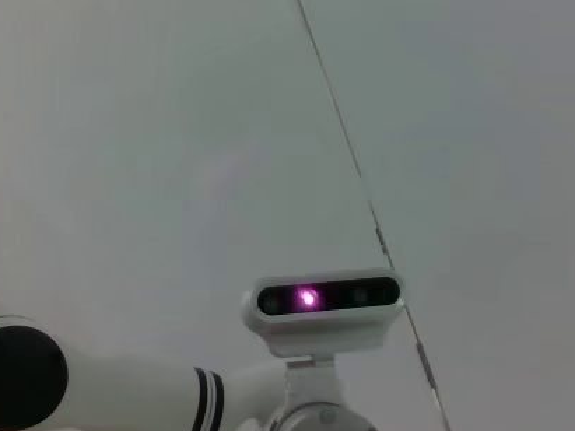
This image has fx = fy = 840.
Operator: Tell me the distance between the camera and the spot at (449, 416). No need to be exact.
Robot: 31 in
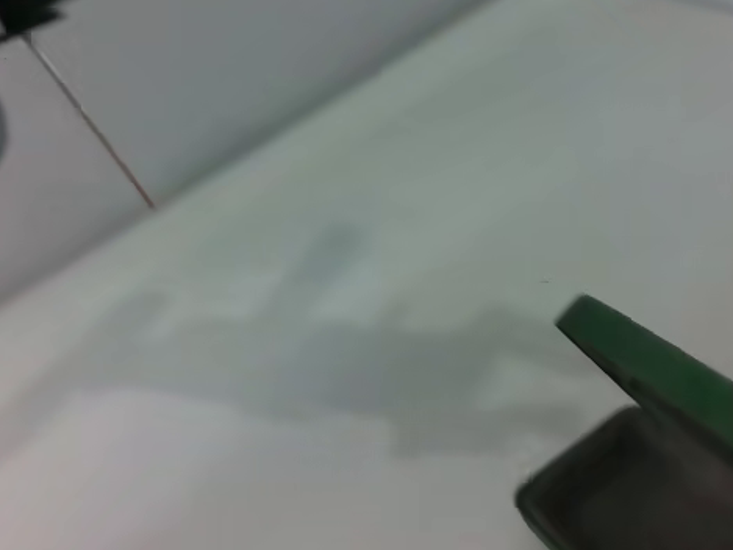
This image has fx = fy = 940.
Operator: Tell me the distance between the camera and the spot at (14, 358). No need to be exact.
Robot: 26 in
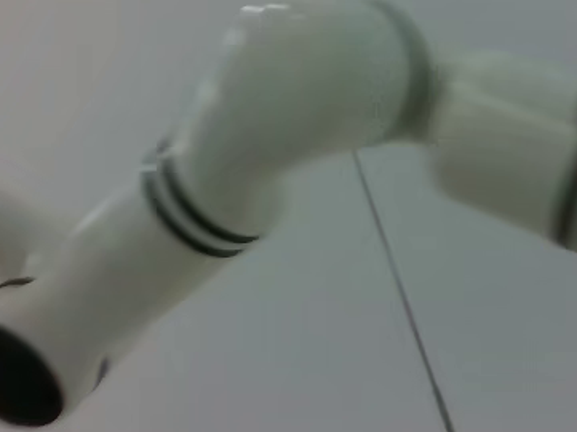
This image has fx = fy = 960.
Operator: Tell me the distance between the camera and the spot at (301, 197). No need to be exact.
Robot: 32 in
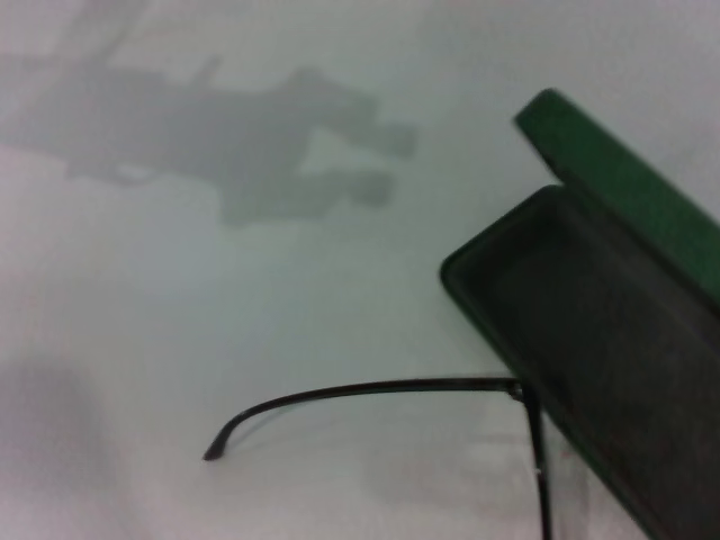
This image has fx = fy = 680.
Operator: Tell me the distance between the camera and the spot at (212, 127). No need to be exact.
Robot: 13 in
